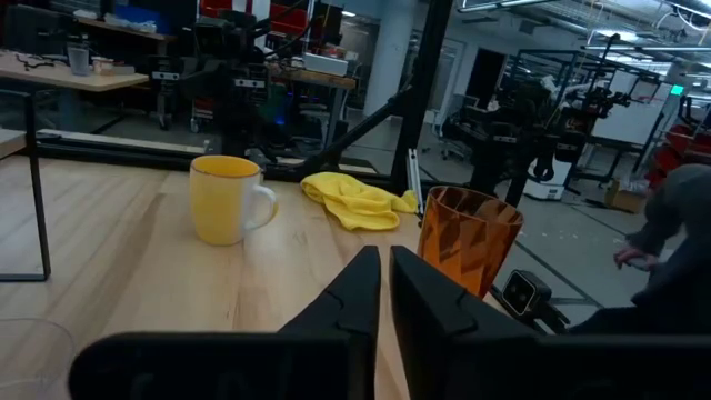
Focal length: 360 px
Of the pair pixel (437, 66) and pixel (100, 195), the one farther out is pixel (437, 66).
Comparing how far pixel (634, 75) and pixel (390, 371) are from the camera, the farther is pixel (634, 75).
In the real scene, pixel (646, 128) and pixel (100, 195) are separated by 514.6 centimetres, point to point.
